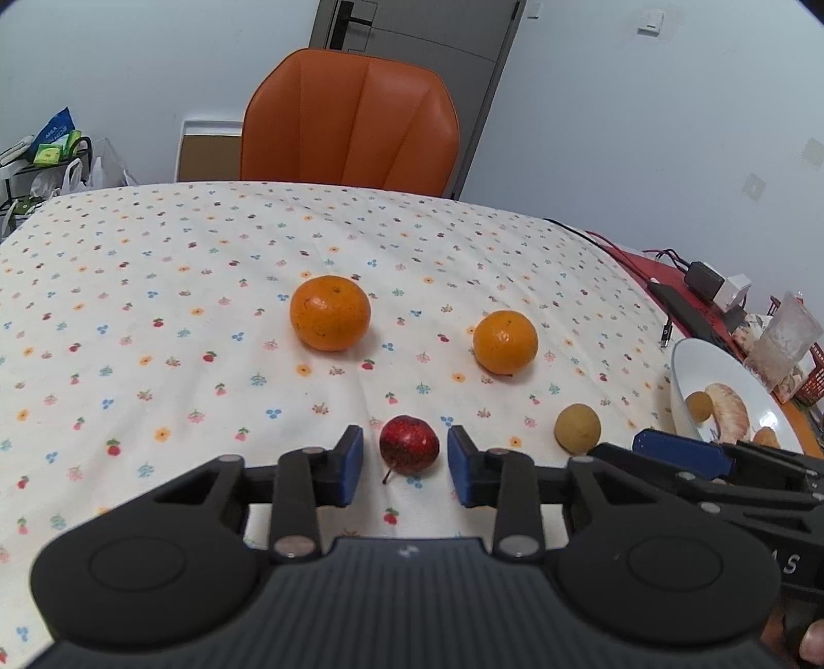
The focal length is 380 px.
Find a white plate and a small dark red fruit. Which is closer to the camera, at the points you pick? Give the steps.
White plate: at (699, 363), depth ≈ 27.0 cm
Small dark red fruit: at (410, 446), depth ≈ 15.8 cm
Comparison: 15.8 < 27.0
Answer: small dark red fruit
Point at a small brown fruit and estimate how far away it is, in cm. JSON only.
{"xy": [576, 426], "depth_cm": 19.0}
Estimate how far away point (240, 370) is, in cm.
18.5
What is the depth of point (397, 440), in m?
0.159
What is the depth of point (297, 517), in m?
0.069
